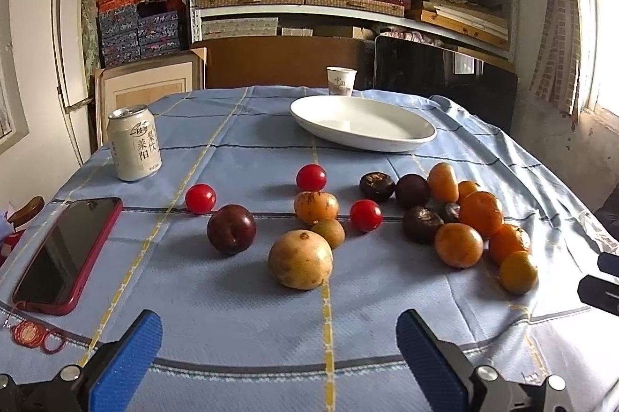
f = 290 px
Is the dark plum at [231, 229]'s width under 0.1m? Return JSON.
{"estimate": true}
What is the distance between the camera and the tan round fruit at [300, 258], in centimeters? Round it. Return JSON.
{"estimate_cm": 19}
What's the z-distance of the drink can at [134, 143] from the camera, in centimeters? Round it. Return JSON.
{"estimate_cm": 30}
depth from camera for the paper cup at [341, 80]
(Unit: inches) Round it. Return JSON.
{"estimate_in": 23}
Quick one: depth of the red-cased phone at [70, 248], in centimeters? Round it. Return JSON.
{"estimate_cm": 23}
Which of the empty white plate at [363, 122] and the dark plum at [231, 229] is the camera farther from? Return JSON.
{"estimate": "empty white plate"}
